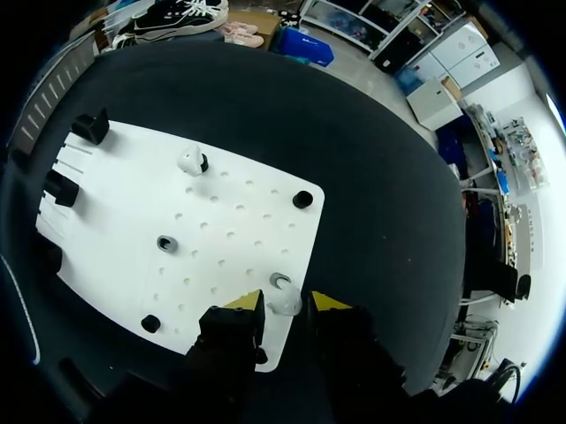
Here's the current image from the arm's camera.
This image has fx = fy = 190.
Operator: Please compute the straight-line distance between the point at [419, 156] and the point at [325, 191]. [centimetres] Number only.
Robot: 20.9
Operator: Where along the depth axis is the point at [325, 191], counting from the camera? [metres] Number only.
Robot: 0.160
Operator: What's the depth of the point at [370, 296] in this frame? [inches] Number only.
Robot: 6.3
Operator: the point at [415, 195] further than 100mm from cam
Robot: yes
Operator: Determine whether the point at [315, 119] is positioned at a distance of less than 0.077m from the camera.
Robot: no
